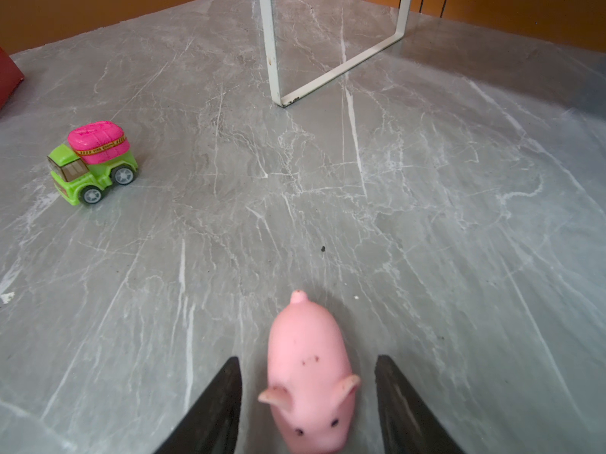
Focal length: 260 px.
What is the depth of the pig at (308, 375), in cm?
8.9
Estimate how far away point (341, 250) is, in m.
0.143
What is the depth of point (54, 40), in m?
0.412
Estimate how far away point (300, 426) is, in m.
0.080
